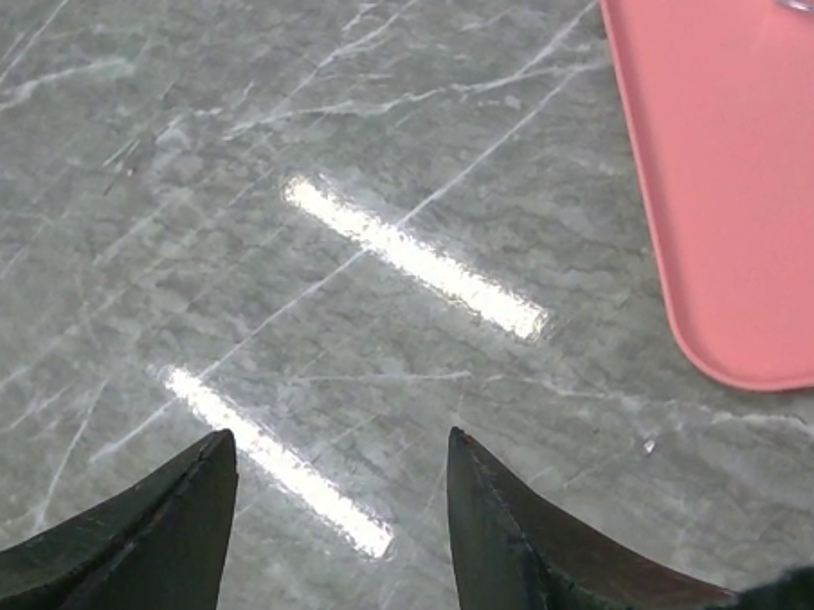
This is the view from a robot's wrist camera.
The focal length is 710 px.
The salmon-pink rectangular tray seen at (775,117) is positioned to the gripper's right.
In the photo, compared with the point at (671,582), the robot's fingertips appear higher.
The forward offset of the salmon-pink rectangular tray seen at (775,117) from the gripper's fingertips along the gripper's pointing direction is 7.3 inches.
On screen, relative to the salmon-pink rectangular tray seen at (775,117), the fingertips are lower.
